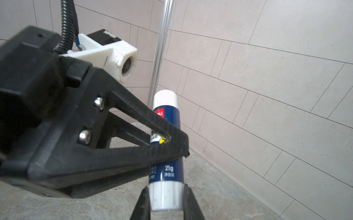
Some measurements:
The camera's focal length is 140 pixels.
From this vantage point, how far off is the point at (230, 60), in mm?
554
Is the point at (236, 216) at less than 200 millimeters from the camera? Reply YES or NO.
NO
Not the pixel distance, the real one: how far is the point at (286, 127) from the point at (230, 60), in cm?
28.6
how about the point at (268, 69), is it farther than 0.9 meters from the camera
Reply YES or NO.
NO
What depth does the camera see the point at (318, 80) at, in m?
0.417
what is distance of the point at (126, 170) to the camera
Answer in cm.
7.9
